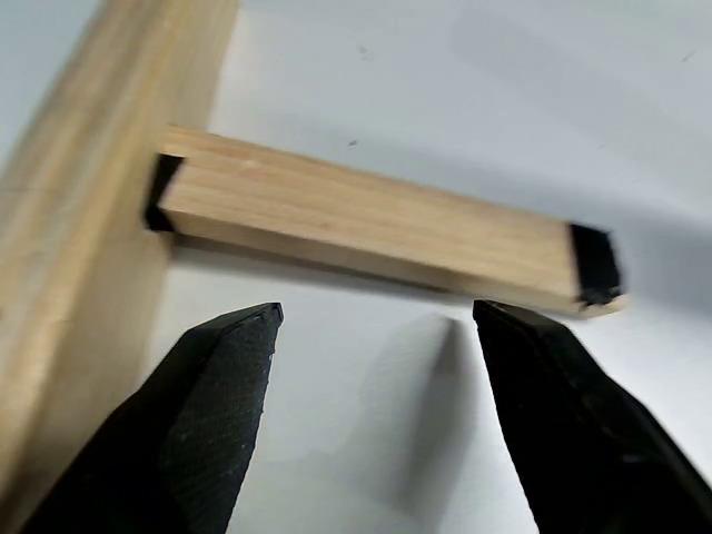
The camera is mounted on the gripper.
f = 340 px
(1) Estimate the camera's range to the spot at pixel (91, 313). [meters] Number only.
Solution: 0.070
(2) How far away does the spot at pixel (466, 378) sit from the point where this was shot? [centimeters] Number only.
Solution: 9.6
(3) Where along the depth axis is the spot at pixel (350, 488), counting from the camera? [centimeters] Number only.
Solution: 8.0
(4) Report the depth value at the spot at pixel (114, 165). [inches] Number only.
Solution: 2.9
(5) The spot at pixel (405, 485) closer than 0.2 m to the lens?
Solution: yep
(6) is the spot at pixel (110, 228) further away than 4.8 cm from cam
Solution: yep
